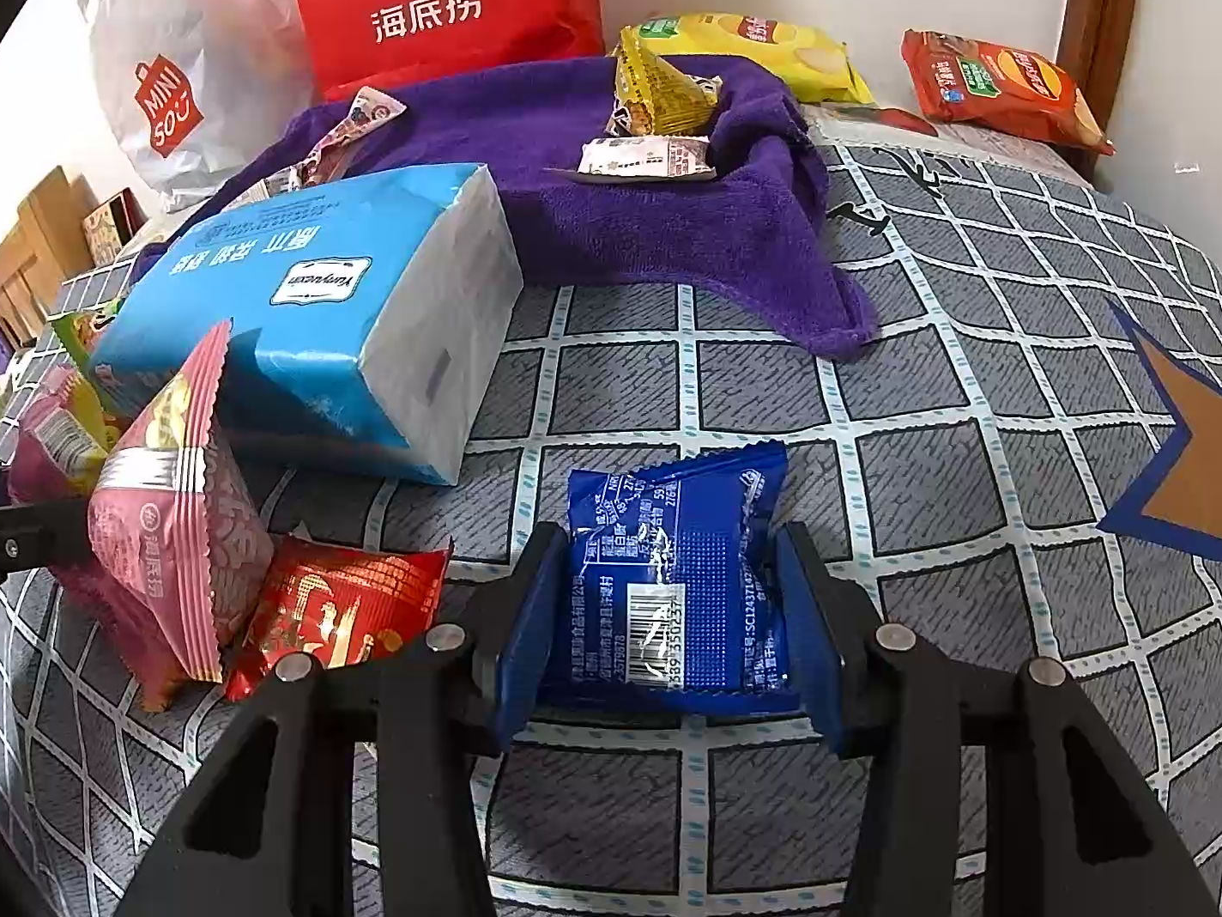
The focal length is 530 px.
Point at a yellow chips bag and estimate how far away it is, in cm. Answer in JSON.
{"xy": [806, 57], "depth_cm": 30.9}
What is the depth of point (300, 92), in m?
0.314
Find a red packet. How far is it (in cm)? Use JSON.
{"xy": [343, 607], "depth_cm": 8.9}
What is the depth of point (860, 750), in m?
0.062
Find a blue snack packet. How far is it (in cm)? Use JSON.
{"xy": [668, 619], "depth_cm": 9.9}
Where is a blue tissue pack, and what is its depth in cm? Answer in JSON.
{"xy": [367, 297], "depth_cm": 10.0}
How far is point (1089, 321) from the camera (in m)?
0.169
